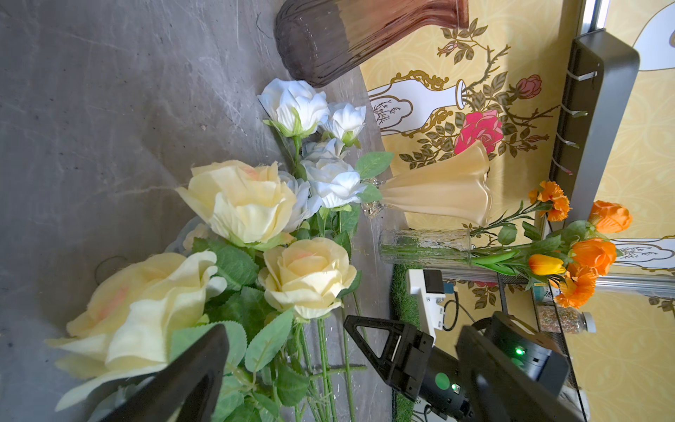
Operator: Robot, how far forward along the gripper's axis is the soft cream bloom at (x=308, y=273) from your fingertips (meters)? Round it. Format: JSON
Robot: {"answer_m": 0.08}
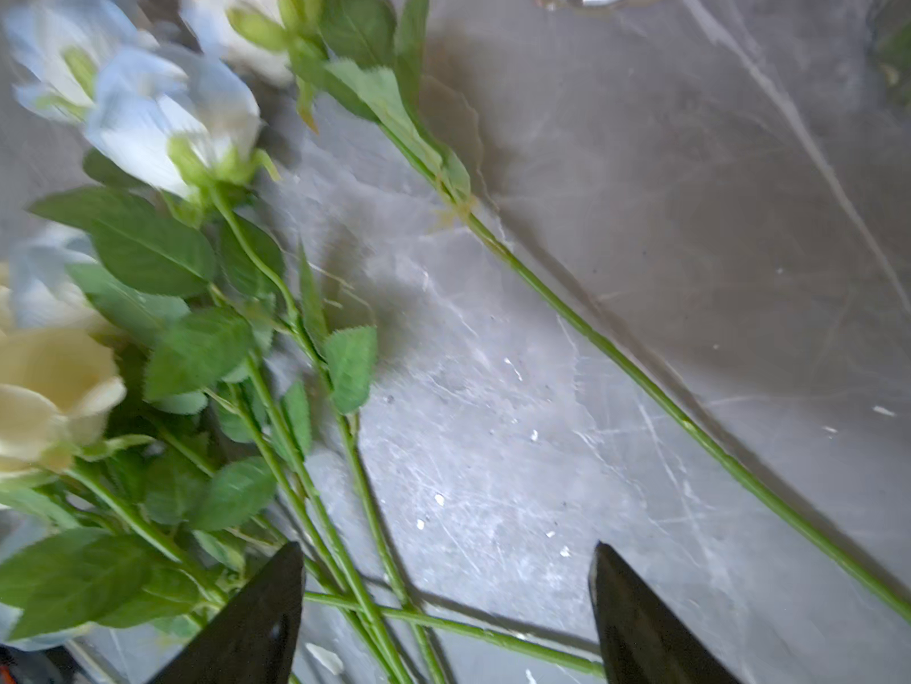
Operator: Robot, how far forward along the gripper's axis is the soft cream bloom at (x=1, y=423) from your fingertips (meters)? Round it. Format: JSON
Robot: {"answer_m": 0.07}
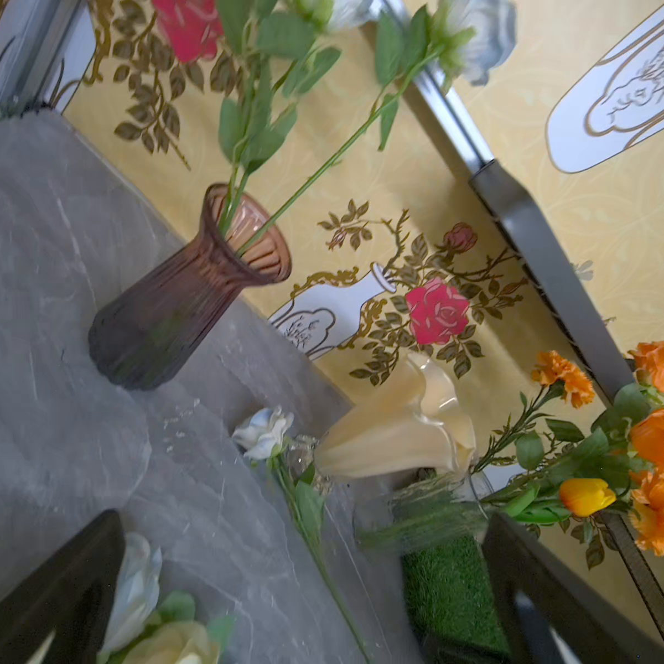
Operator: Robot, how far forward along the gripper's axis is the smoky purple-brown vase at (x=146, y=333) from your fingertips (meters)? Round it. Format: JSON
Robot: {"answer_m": 0.25}
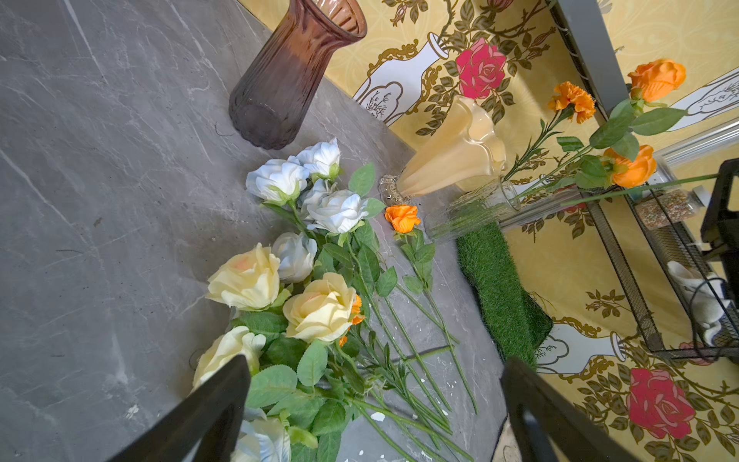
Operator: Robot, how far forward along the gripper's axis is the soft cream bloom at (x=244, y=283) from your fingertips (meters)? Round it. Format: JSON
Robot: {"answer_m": 0.13}
